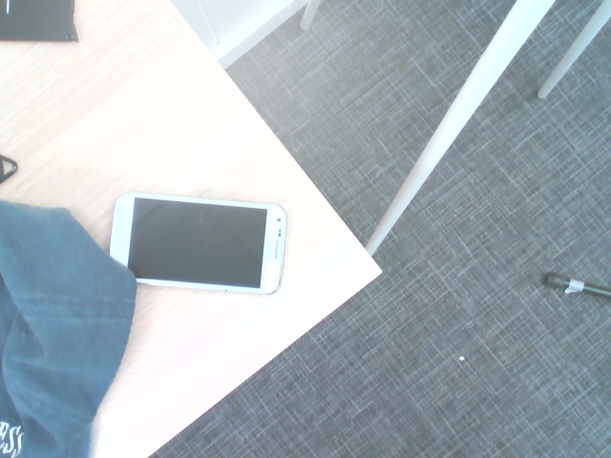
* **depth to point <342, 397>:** 105.2 cm
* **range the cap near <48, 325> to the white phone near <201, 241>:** 12.2 cm
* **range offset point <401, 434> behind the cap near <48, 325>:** 63.5 cm
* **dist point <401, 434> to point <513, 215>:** 44.9 cm
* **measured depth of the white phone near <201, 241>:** 43.4 cm
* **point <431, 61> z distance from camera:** 112.2 cm
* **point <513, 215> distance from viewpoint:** 107.3 cm
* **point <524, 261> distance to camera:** 106.6 cm
